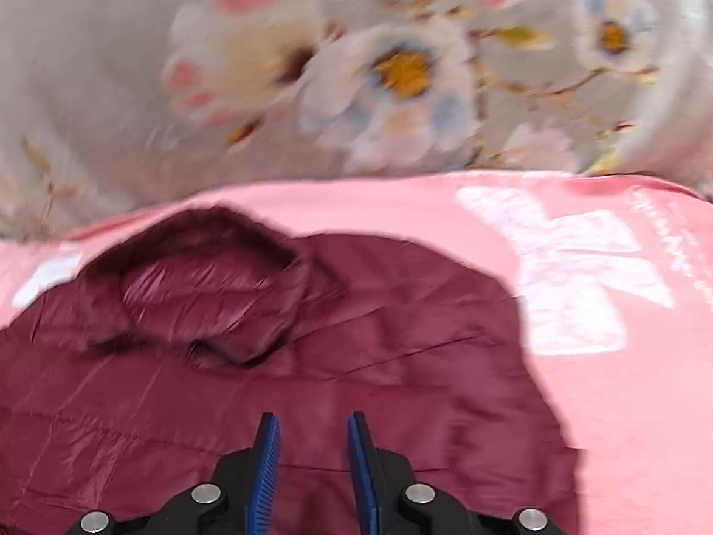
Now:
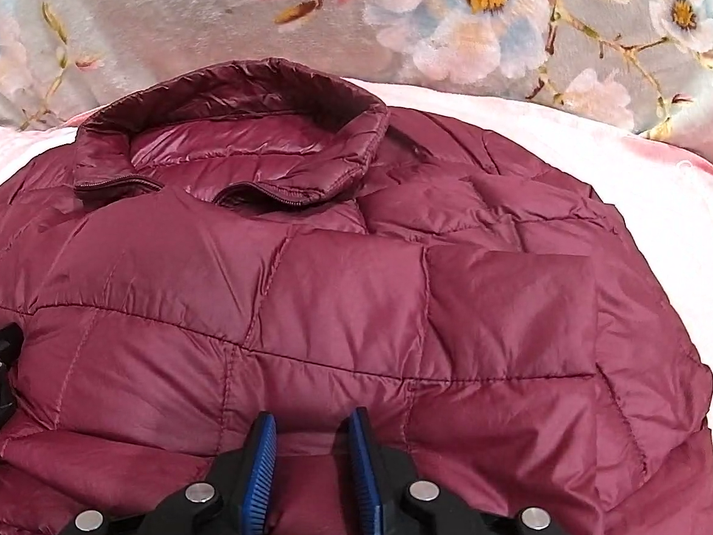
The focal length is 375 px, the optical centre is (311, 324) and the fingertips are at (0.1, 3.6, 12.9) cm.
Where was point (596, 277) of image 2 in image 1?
[464, 395]
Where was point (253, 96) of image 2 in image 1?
[210, 236]
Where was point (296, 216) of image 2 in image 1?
[244, 367]
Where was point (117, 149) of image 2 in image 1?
[111, 292]
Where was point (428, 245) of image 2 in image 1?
[336, 383]
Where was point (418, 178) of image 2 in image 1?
[338, 314]
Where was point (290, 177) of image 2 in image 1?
[238, 331]
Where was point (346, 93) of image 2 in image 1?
[278, 242]
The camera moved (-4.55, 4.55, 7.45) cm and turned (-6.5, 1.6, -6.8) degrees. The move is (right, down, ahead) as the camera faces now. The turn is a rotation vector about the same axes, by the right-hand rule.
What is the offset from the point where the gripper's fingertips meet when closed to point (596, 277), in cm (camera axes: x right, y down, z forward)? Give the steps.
In image 1: (464, 395)
Lens distortion: too large to triangulate
Depth ≈ 12.5 cm
Right of the camera ≈ 12.2 cm
Down from the camera ≈ -2.0 cm
From the fingertips = (right, down, depth) − fingertips = (12.2, -2.0, 12.5) − (0.1, 3.6, 12.9) = (12.1, -5.6, -0.4) cm
Between the fingers? no
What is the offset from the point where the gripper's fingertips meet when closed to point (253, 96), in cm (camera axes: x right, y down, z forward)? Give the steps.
In image 1: (210, 236)
Lens distortion: too large to triangulate
Depth ≈ 25.4 cm
Right of the camera ≈ -4.6 cm
Down from the camera ≈ -18.0 cm
From the fingertips = (right, down, depth) − fingertips = (-4.6, -18.0, 25.4) − (0.1, 3.6, 12.9) = (-4.7, -21.6, 12.5) cm
Between the fingers? no
